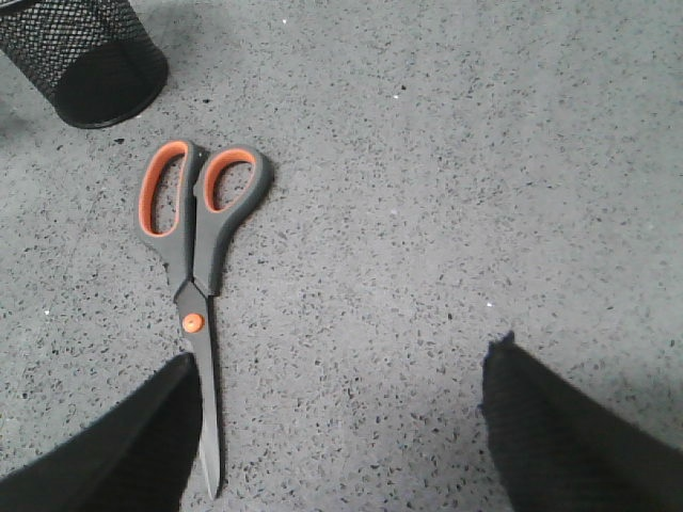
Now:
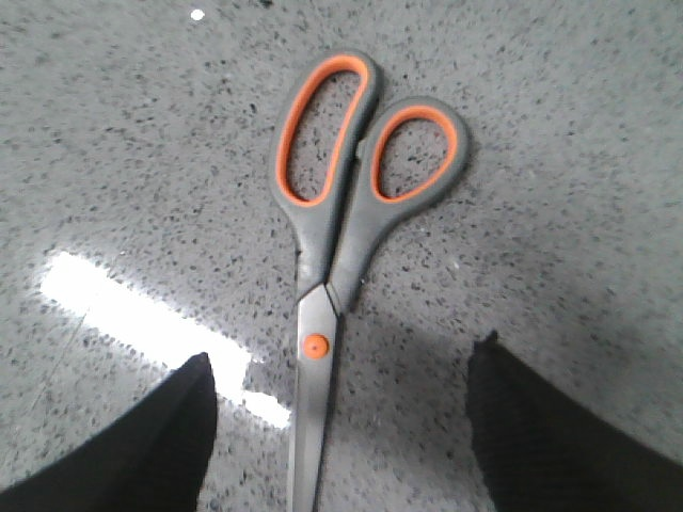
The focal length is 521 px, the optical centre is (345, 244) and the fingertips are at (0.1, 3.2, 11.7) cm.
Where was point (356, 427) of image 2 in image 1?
[242, 372]
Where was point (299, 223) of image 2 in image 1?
[161, 247]
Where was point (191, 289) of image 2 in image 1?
[99, 327]
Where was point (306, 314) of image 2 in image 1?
[181, 305]
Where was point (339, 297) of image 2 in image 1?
[204, 284]
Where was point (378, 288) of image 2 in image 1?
[235, 273]
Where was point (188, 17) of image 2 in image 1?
[71, 167]
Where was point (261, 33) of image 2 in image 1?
[120, 158]
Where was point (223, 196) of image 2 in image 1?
[112, 259]
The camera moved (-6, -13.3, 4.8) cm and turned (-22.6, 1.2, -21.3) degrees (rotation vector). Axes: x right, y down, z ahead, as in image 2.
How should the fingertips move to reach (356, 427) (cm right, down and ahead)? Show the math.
Match in image 1: (242, 372)
Lens distortion: small
Without the rotation = (242, 372) rotated by (22.6, -1.2, 21.3) degrees = (230, 120)
Shift in y = 120 − 427 = -307 px
Pixels from centre = 120 − 244 = -124 px
Depth = (focal length × move down − pixels from centre × move ahead) / shift = (521 × (-13.3) − (-124) × 4.8) / (-307) = (-6929.3 − (-595.2)) / (-307) = -6334.1 / (-307) = 20.6 cm
Right of the camera = (x − centre x) × depth / focal length = (356 − 345) × 20.6 / 521 = 0.4 cm
Down from the camera = (y − centre y) × depth / focal length = (427 − 244) × 20.6 / 521 = 7.2 cm
From the fingertips = (right, down, depth) − fingertips = (0.4, 7.2, 20.6) − (0.1, 3.2, 11.7) = (0.3, 4.0, 8.9) cm
Between the fingers? no
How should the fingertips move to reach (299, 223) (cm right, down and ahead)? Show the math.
Match in image 1: (161, 247)
Lens distortion: small
Without the rotation = (161, 247) rotated by (22.6, -1.2, 21.3) degrees = (182, -46)
Shift in y = -46 − 223 = -269 px
Pixels from centre = -46 − 244 = -290 px
Depth = (focal length × move down − pixels from centre × move ahead) / shift = (521 × (-13.3) − (-290) × 4.8) / (-269) = (-6929.3 − (-1392)) / (-269) = -5537.3 / (-269) = 20.6 cm
Right of the camera = (x − centre x) × depth / focal length = (299 − 345) × 20.6 / 521 = -1.8 cm
Down from the camera = (y − centre y) × depth / focal length = (223 − 244) × 20.6 / 521 = -0.8 cm
From the fingertips = (right, down, depth) − fingertips = (-1.8, -0.8, 20.6) − (0.1, 3.2, 11.7) = (-1.9, -4.0, 8.9) cm
Between the fingers? no
